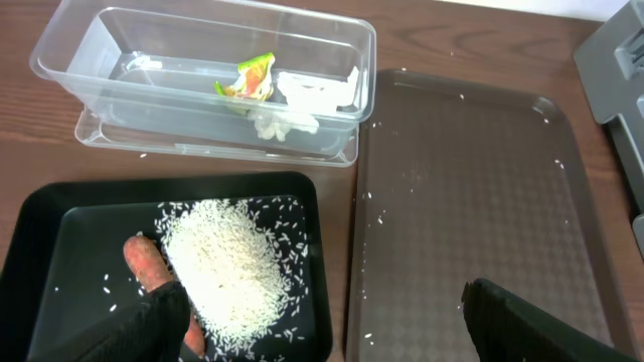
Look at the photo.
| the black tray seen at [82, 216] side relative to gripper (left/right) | left |
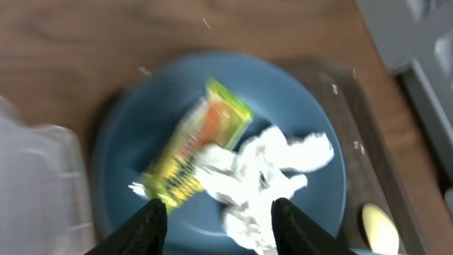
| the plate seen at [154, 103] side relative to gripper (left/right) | left |
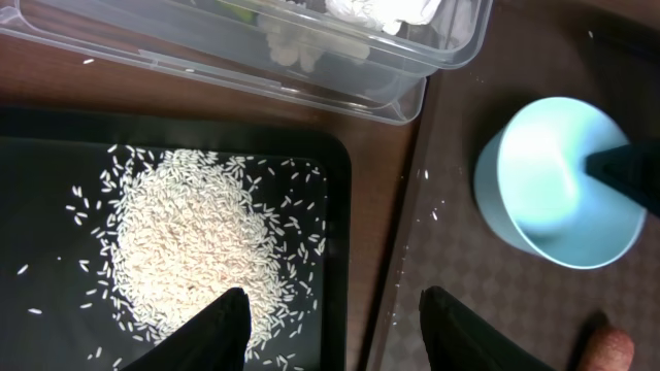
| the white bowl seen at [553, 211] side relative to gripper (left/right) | right |
